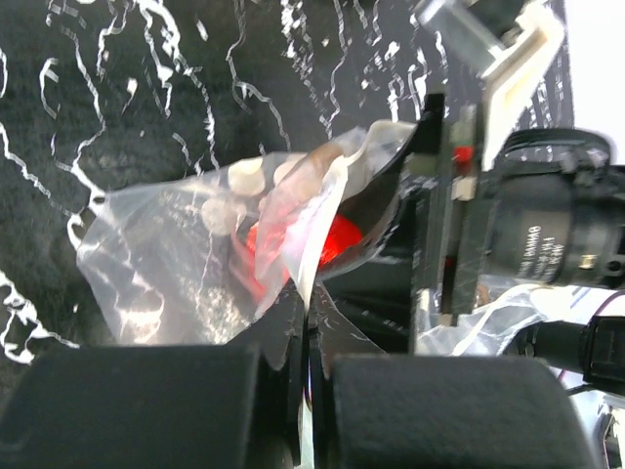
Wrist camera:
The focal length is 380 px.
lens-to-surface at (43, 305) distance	7.3 inches.
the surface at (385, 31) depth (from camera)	13.3 inches.
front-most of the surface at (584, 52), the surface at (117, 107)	The surface at (117, 107).
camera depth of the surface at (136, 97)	8.3 inches.
